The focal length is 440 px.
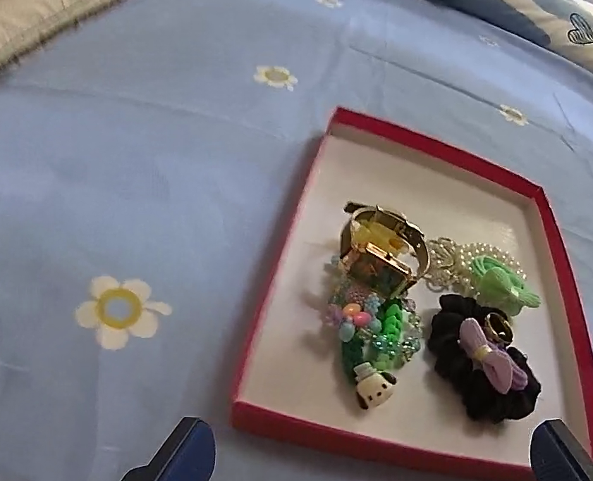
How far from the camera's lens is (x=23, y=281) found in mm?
217

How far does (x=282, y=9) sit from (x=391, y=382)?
560 mm

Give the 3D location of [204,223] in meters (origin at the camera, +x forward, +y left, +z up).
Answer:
(0.276, 0.059, 0.012)

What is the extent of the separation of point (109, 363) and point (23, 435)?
0.060m

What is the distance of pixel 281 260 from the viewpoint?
26.0 centimetres

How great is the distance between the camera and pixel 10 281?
0.706ft

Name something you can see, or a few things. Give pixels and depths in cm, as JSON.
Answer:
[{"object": "blue flowered bedsheet", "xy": [39, 180], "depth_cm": 27.6}]

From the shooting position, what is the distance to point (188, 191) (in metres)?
0.294

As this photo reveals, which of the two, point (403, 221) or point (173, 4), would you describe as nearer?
point (403, 221)

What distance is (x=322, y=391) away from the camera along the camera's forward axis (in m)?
0.213

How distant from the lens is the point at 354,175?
1.153ft

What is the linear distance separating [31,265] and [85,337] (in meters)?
0.065

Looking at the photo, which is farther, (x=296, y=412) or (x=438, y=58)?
(x=438, y=58)

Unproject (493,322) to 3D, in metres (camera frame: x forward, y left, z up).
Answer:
(0.246, -0.121, -0.049)

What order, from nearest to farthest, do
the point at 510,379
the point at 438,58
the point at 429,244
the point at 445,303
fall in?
the point at 510,379
the point at 445,303
the point at 429,244
the point at 438,58

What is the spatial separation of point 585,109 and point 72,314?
833 mm

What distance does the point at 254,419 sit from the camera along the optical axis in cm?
17.7

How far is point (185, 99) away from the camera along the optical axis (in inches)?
14.79
